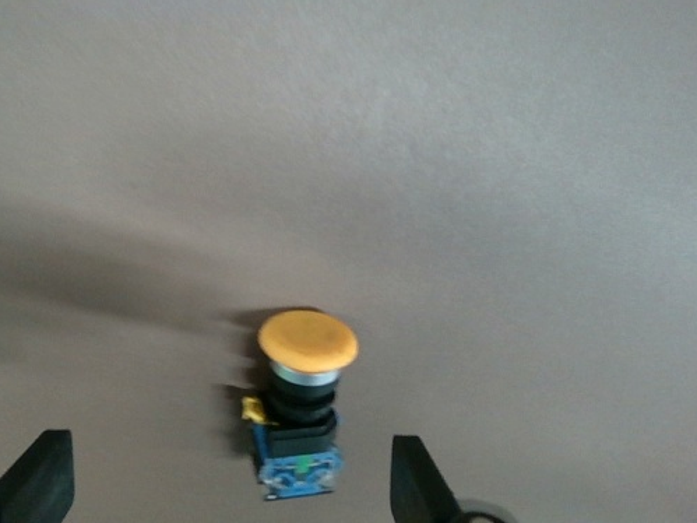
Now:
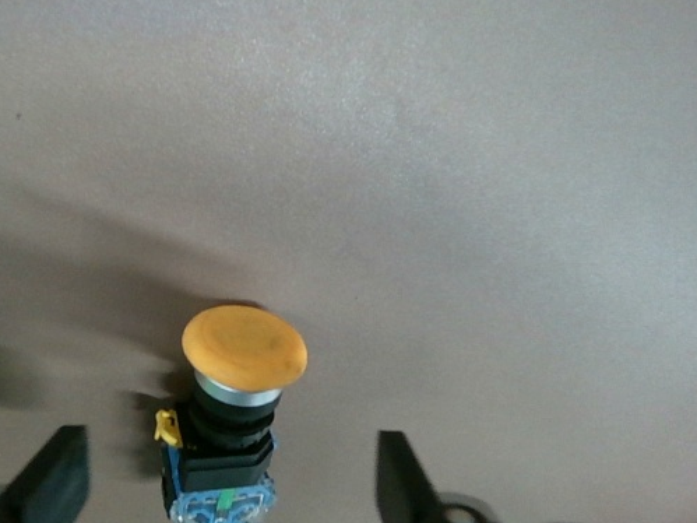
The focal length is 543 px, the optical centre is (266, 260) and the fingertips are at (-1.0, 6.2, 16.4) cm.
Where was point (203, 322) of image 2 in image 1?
[273, 324]
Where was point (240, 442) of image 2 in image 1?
[309, 415]
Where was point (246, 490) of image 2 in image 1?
[318, 456]
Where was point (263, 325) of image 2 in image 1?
[321, 323]
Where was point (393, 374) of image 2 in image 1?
[436, 360]
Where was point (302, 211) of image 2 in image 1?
[343, 233]
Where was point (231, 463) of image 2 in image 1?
[304, 434]
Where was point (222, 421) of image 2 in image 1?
[295, 399]
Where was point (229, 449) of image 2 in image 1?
[302, 422]
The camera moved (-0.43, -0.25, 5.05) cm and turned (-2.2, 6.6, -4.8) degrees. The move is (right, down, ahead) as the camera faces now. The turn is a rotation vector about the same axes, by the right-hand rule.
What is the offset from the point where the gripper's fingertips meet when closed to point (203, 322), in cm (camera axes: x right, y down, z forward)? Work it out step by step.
In image 1: (273, 324)
Lens distortion: small
Corrected for the turn = (273, 324) rotated by (2.2, -6.6, 4.8) degrees = (206, 301)
Parallax in y = 301 − 322 = -21 px
Pixels from centre = 301 − 260 = 41 px
Depth = (focal length × move down − pixels from centre × move ahead) / parallax = (543 × (-0.25) − 41 × 5.05) / (-21) = (-135.75 − 207.05) / (-21) = -342.8 / (-21) = 16.3 cm
Right of the camera = (x − centre x) × depth / focal length = (203 − 266) × 16.3 / 543 = -1.9 cm
Down from the camera = (y − centre y) × depth / focal length = (322 − 260) × 16.3 / 543 = 1.9 cm
Offset = (right, down, depth) − fingertips = (-1.9, 1.9, 16.3) − (-1.0, 6.2, 16.4) = (-0.9, -4.3, -0.1) cm
Between the fingers? no
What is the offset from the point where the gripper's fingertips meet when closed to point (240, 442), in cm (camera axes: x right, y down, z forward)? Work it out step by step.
In image 1: (309, 415)
Lens distortion: small
Corrected for the turn = (309, 415) rotated by (2.2, -6.6, 4.8) degrees = (234, 393)
Parallax in y = 393 − 442 = -49 px
Pixels from centre = 393 − 260 = 133 px
Depth = (focal length × move down − pixels from centre × move ahead) / parallax = (543 × (-0.25) − 133 × 5.05) / (-49) = (-135.75 − 671.65) / (-49) = -807.4 / (-49) = 16.5 cm
Right of the camera = (x − centre x) × depth / focal length = (240 − 266) × 16.5 / 543 = -0.8 cm
Down from the camera = (y − centre y) × depth / focal length = (442 − 260) × 16.5 / 543 = 5.5 cm
Offset = (right, down, depth) − fingertips = (-0.8, 5.5, 16.5) − (-1.0, 6.2, 16.4) = (0.2, -0.7, 0.1) cm
Between the fingers? yes
